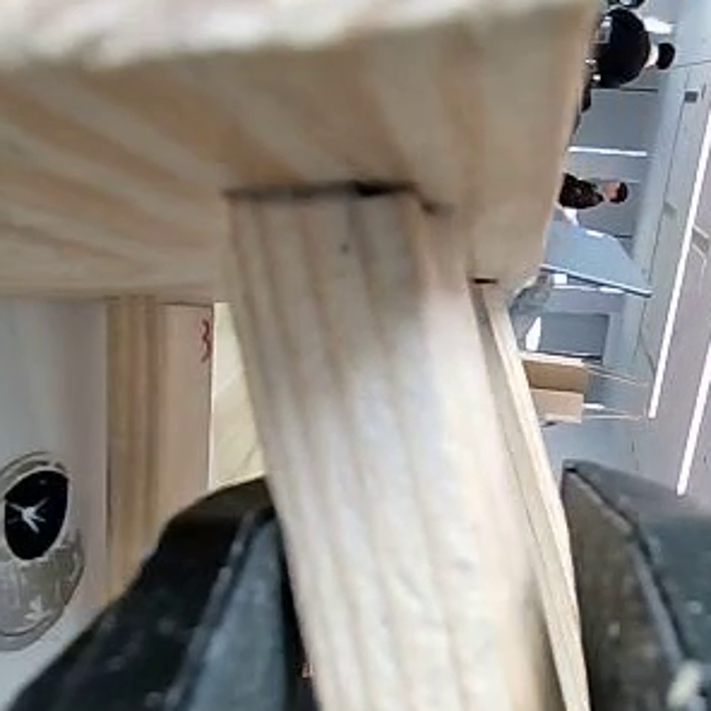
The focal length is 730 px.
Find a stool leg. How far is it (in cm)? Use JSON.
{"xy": [399, 613], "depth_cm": 7.3}
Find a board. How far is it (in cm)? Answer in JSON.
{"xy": [109, 13], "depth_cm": 4.7}
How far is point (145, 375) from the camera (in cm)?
23.6
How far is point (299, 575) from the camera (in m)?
0.074
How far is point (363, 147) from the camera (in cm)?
6.3
